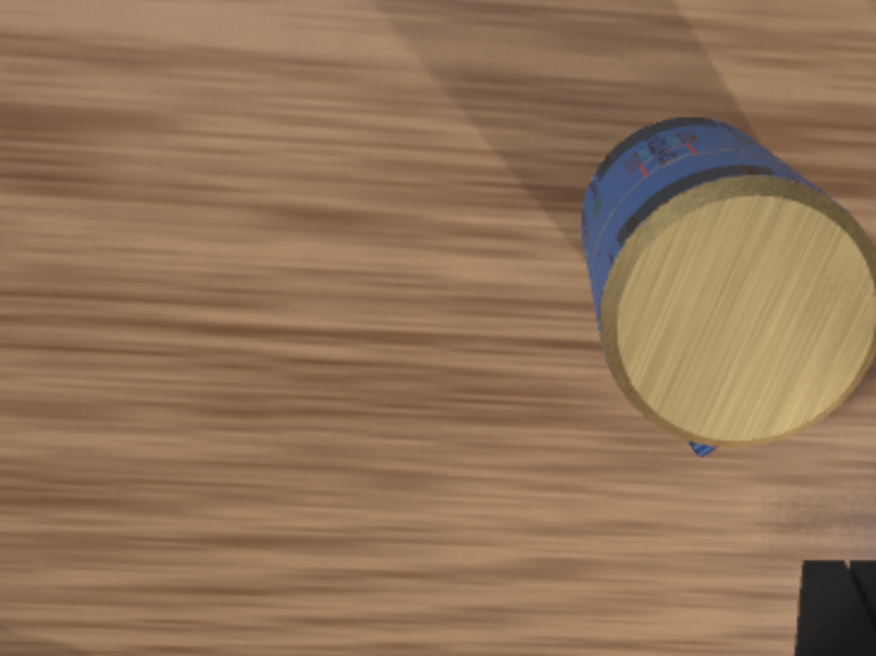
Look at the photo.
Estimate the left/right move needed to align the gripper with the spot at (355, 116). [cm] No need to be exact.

The TCP must translate sideways to align with the spot at (355, 116), by 12 cm left.

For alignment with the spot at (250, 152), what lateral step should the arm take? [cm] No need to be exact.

Lining my fingers up with the spot at (250, 152) takes a sideways move of 15 cm left.

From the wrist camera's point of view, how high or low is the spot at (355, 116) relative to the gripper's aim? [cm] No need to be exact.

The gripper-frame vertical offset from the gripper line to the spot at (355, 116) comes out to 3 cm up.

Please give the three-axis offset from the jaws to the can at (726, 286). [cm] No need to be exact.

Relative to the jaws and in their own frame, the can at (726, 286) is 0 cm left, 1 cm up and 11 cm forward.

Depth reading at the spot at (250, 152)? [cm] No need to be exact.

The depth of the spot at (250, 152) is 33 cm.

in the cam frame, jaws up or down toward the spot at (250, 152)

For pointing at the spot at (250, 152), the required shift in the wrist image is up.

